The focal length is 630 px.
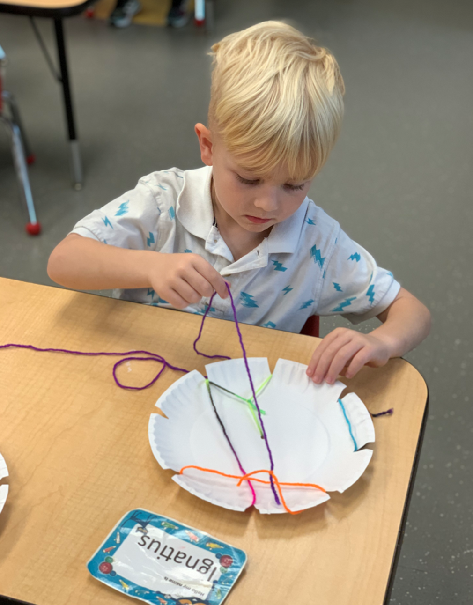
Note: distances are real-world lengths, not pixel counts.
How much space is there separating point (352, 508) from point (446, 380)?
1.12m

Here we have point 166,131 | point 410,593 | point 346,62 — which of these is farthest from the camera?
point 346,62

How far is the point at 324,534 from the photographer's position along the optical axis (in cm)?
60

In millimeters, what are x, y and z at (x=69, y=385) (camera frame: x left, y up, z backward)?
(192, -96, -724)

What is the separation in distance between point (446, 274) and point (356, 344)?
4.30ft

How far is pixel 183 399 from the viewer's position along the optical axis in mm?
715

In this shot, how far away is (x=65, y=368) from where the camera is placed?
75 cm

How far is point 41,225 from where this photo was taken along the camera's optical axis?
2.03 meters

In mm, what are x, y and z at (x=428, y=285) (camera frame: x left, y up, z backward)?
(-584, 52, -1910)

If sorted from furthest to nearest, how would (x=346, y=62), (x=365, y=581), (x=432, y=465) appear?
(x=346, y=62), (x=432, y=465), (x=365, y=581)

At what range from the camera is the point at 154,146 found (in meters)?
2.41

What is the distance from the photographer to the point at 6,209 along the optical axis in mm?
2037

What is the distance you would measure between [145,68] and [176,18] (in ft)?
1.79

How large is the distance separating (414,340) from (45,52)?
1810 millimetres

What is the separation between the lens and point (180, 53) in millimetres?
3039

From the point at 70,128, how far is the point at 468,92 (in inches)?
71.1

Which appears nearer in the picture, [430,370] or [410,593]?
[410,593]

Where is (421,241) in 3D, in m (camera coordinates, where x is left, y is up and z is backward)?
(-0.60, 0.20, -2.06)

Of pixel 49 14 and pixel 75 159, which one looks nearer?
pixel 49 14

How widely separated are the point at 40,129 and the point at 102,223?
1761mm

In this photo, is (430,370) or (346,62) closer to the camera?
(430,370)

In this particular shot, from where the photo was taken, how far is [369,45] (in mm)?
3186

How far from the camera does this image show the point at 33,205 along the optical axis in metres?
2.03
